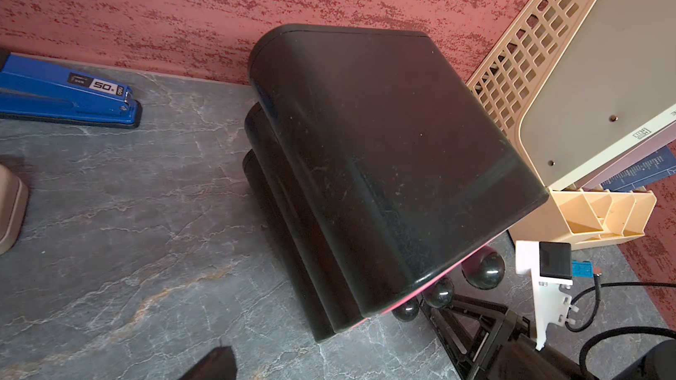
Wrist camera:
Ignoring sideways offset, the blue stapler at 58,95 is ahead of the fingertips along the gripper's axis by 220 mm.
To line the gripper up with the blue stapler at 58,95, it needs to move 298 mm to the left.
As shown by the wrist cam, the gripper reaches the blue stapler at 58,95 in aim by moving up.
